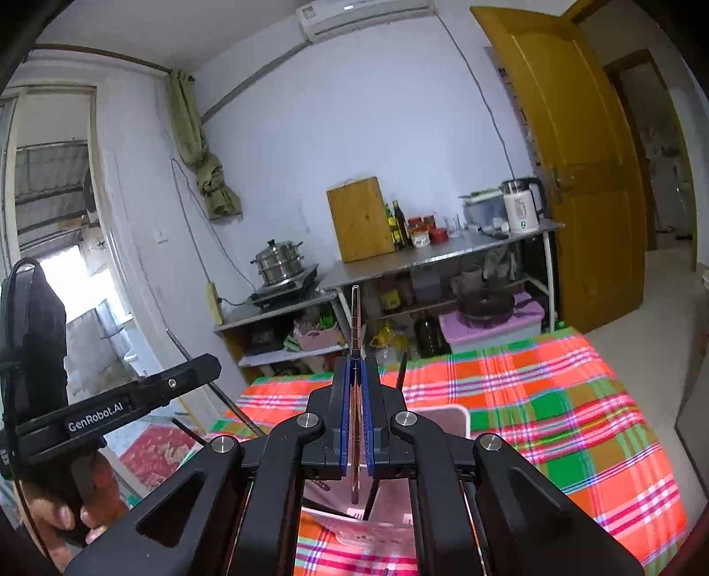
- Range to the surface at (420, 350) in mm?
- Approx. 1659 mm.
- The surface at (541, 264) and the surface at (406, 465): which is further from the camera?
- The surface at (541, 264).
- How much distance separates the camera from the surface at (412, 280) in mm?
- Approx. 1486 mm.
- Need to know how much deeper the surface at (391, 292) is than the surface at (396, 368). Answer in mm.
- Approx. 1000 mm.
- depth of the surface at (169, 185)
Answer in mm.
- Approx. 1177 mm.
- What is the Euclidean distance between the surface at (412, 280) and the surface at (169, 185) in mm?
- Approx. 1485 mm.
